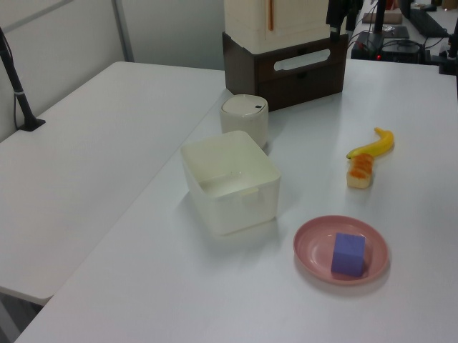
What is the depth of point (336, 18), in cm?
97.0
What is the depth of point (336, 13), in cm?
96.6
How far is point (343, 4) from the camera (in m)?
0.98
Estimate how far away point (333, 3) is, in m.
0.96
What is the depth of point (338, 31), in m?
1.01
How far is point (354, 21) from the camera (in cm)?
106.7
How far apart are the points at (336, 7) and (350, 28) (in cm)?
13.9
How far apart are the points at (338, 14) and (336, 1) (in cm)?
2.8
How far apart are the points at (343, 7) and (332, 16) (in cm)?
3.1
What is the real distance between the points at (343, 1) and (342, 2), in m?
0.002
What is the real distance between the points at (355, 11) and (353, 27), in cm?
4.3
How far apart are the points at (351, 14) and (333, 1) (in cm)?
12.6
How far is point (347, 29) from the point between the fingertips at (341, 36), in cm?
4.5
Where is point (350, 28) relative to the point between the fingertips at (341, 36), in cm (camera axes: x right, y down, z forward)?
2.7, -2.7, 2.3
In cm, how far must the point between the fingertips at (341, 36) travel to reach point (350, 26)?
4.5
